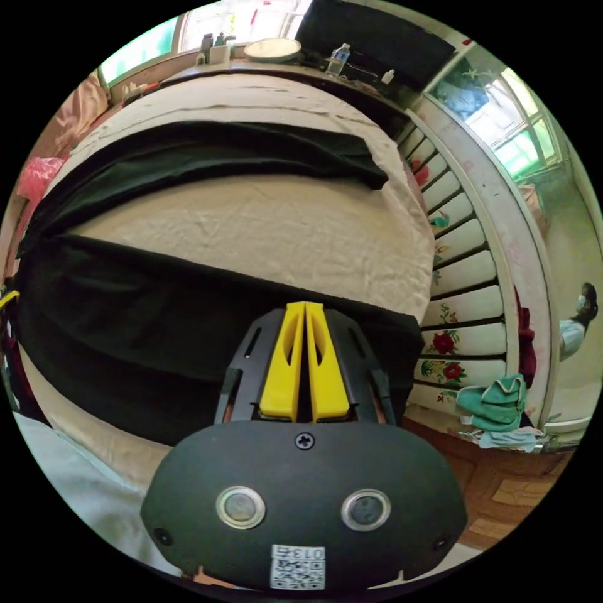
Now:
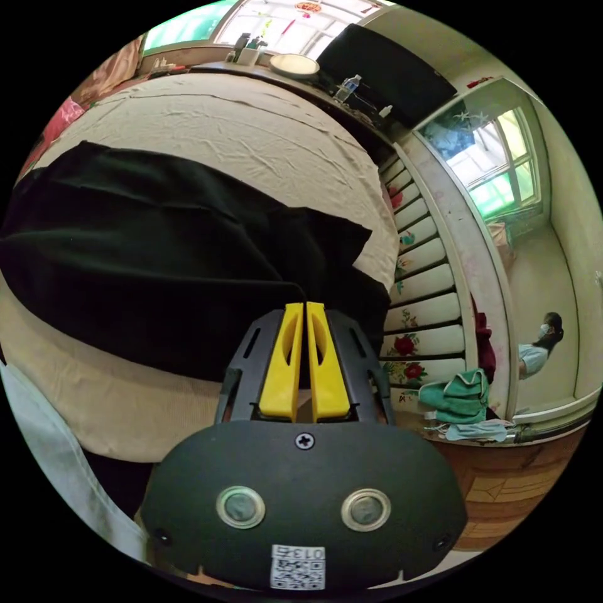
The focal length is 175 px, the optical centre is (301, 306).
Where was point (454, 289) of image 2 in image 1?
[496, 282]
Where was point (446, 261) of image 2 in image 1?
[487, 247]
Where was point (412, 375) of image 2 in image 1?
[451, 376]
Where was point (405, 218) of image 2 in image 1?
[435, 195]
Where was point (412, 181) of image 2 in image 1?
[437, 151]
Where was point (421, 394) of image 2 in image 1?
[459, 397]
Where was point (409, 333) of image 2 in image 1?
[448, 329]
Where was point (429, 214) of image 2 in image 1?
[462, 190]
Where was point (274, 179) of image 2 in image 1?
[265, 202]
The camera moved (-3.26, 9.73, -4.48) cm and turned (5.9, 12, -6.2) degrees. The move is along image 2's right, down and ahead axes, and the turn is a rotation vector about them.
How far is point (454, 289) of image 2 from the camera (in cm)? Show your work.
Match in image 1: (496, 282)
Lens distortion: too large to triangulate
Depth ≈ 54.4 cm
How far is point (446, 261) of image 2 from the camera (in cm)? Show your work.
Match in image 1: (487, 247)
Lens distortion: too large to triangulate
Depth ≈ 57.7 cm
